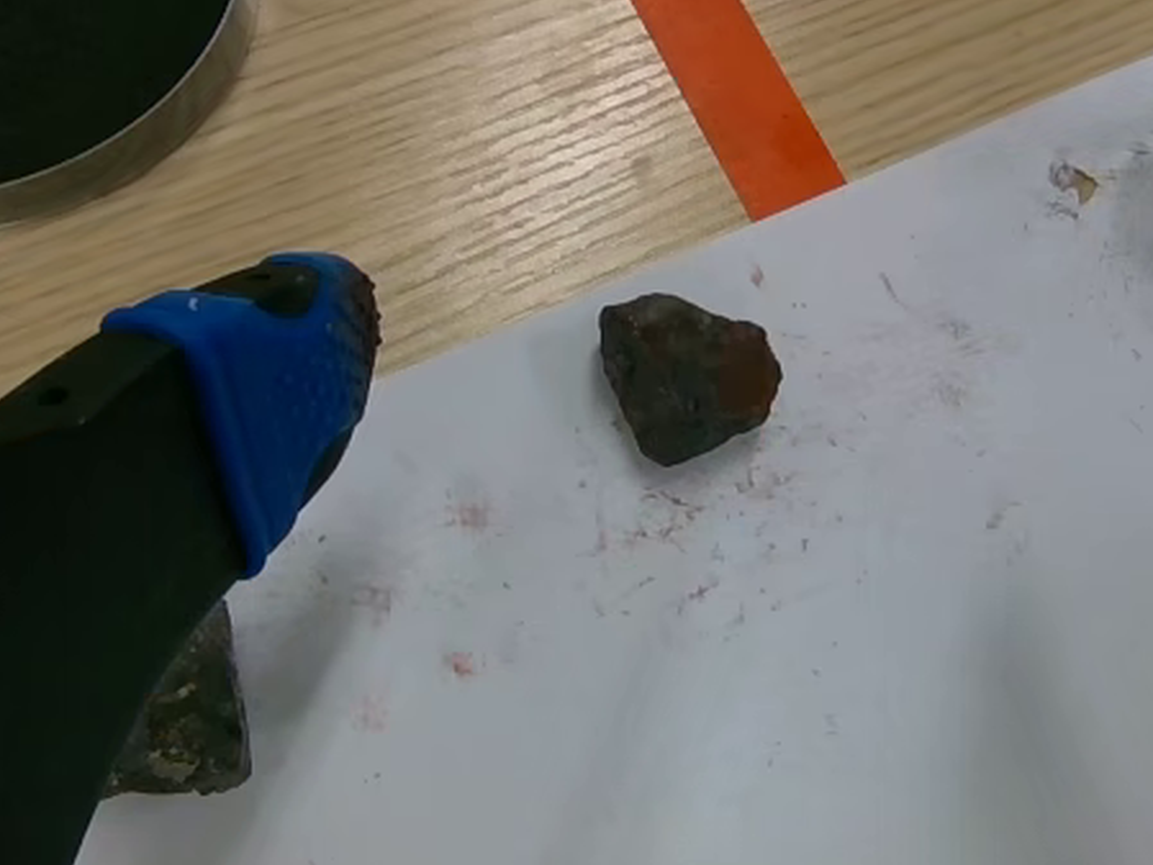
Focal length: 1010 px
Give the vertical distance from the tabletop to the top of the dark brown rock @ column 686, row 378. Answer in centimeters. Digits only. 1.6
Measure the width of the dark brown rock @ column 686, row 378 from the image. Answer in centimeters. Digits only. 2.4
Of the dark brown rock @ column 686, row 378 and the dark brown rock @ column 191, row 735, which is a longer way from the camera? dark brown rock @ column 686, row 378
